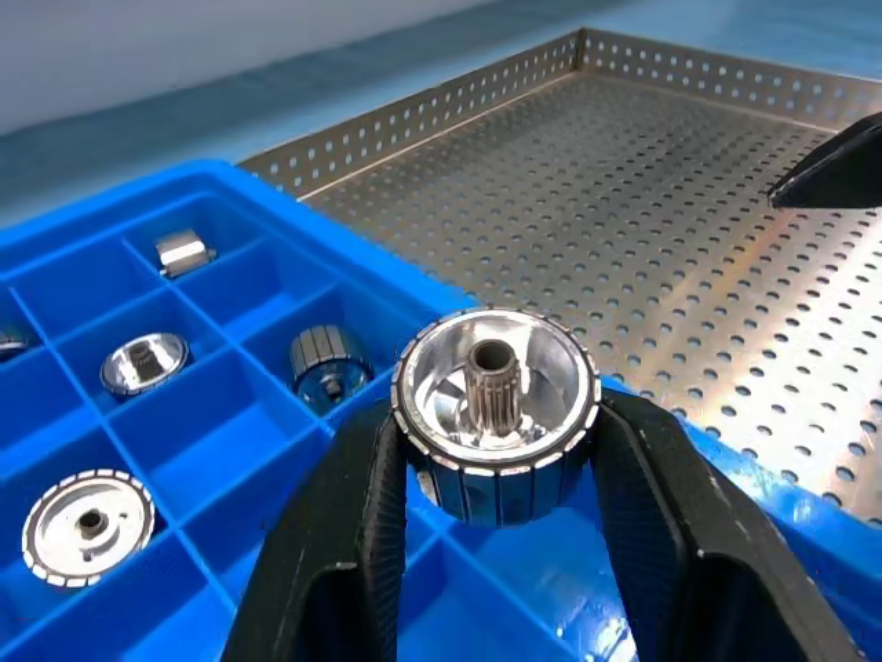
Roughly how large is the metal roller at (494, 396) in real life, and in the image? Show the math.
Actual size ≈ 3.7 cm
Edges: (477, 522), (507, 309)
Apparent size = sqrt((507 - 477)^2 + (522 - 309)^2) = 215 px
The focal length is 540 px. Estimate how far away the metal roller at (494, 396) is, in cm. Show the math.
Depth = focal length * actual size / apparent size = 540 * 3.7 / 215 = 9.3 cm
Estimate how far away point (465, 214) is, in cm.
37.0
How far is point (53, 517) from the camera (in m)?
0.182
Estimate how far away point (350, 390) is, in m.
0.223
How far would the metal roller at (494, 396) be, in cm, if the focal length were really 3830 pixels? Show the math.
Depth = focal length * actual size / apparent size = 3830 * 3.7 / 215 = 65.9 cm
